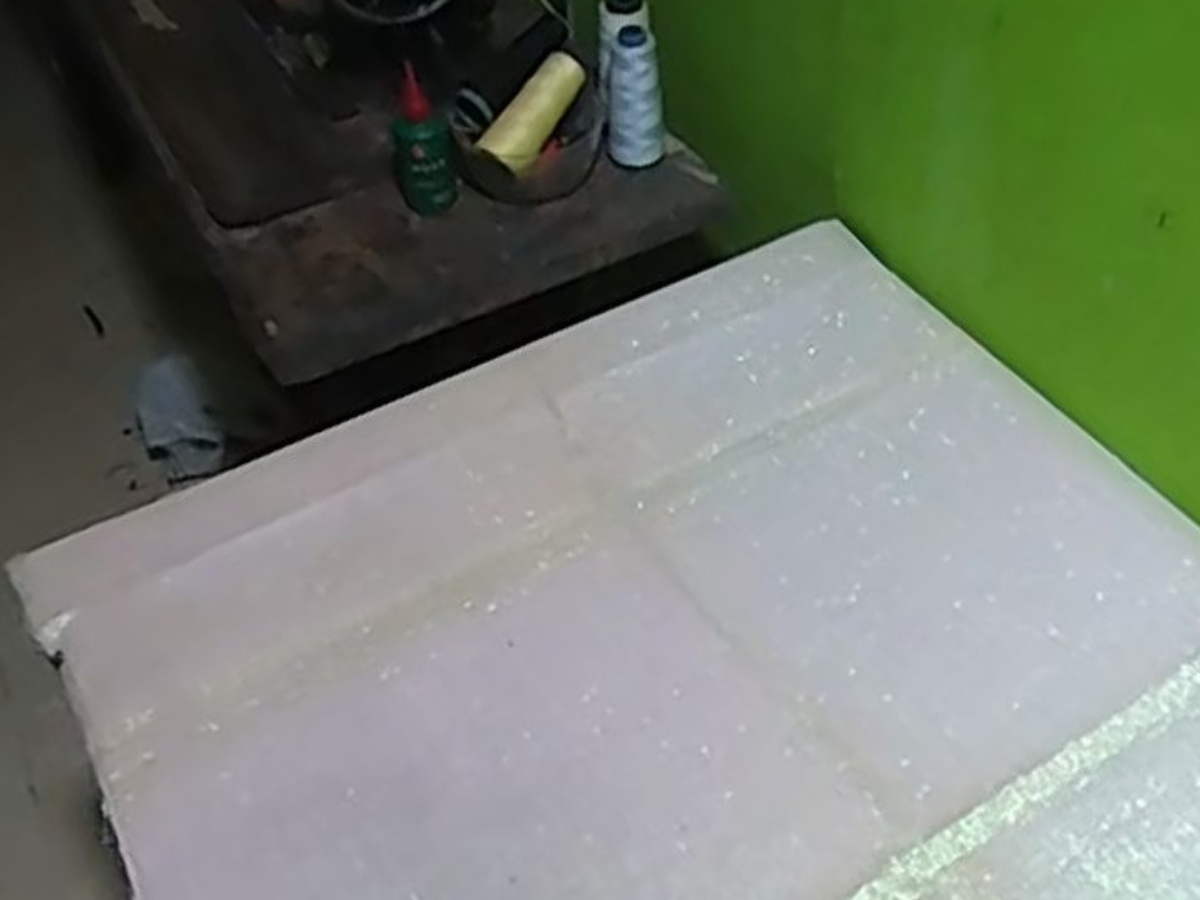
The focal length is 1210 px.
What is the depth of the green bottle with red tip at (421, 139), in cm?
92.9
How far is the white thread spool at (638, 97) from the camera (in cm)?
97.9
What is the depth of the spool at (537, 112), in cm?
96.2
